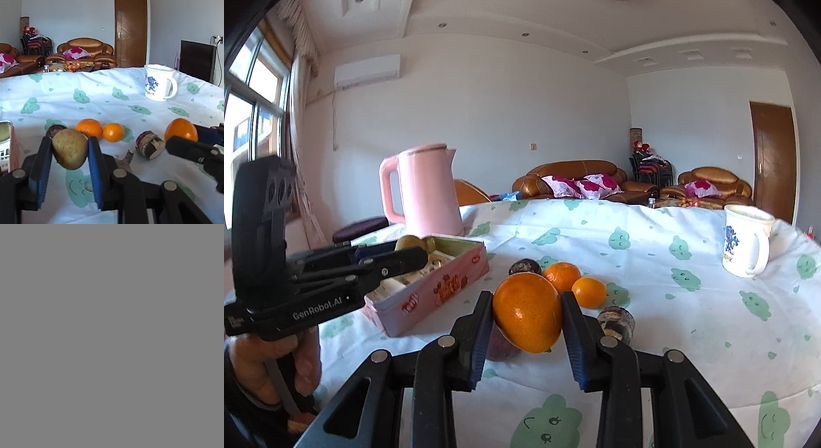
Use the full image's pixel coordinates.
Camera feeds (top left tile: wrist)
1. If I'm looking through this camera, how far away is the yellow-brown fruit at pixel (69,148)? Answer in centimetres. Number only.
10.5
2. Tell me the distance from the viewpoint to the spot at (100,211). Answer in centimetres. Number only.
17.2
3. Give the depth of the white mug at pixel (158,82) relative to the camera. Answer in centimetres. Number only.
47.9
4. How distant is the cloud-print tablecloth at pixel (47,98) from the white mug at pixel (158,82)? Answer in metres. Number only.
0.322
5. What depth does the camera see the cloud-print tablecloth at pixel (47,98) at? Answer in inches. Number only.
16.9
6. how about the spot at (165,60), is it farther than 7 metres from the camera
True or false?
false
